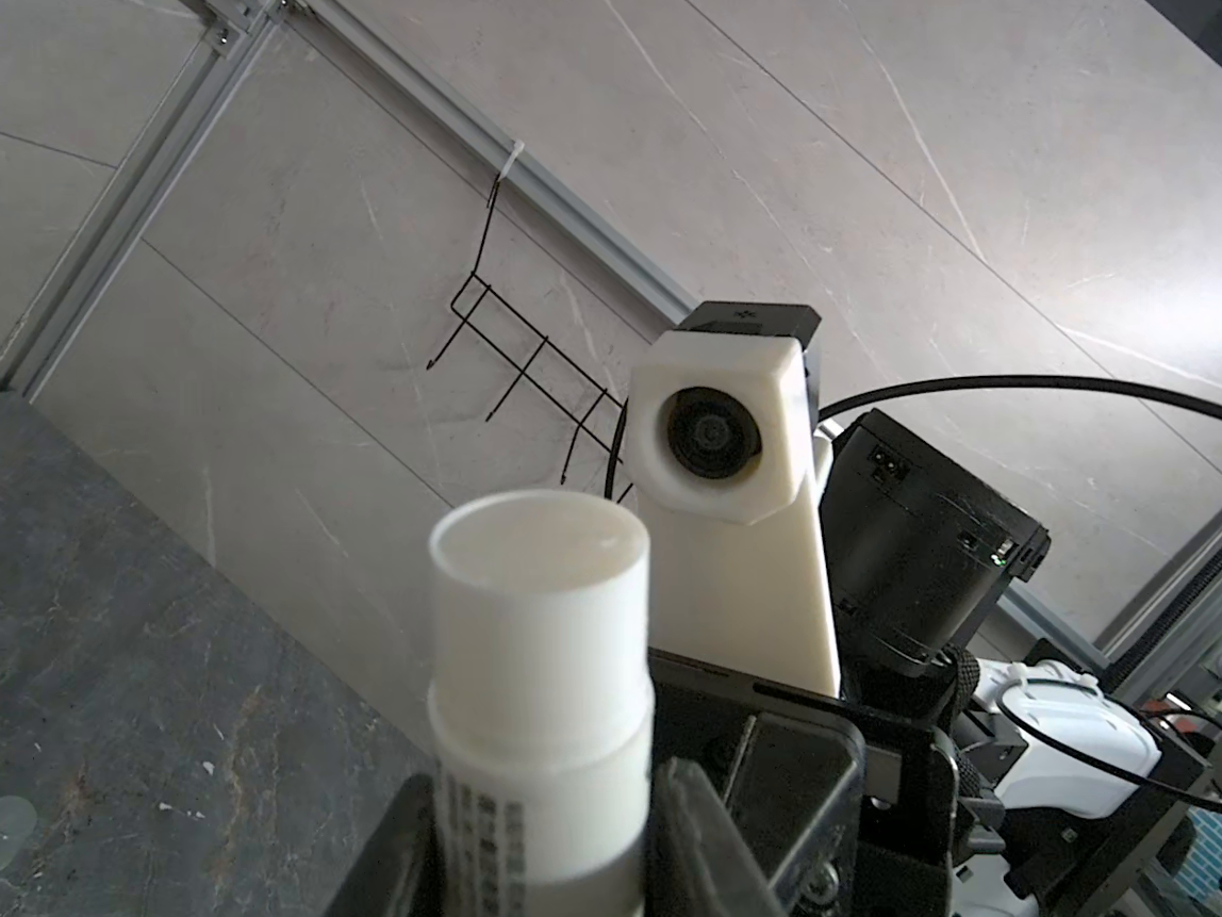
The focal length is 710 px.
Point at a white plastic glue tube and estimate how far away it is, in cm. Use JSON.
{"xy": [556, 634], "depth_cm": 6.9}
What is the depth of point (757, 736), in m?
0.14
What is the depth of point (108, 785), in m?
0.46
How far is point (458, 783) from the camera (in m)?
0.07
